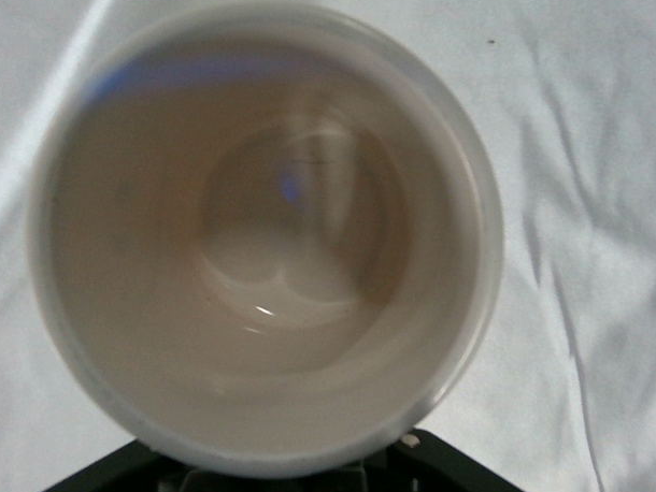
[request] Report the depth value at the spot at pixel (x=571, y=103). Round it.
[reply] The spot at pixel (x=571, y=103) sits about 22cm away.
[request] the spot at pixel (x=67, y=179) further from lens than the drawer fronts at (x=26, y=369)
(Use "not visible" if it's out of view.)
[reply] not visible
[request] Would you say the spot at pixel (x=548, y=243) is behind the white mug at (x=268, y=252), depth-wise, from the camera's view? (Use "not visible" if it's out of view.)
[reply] yes
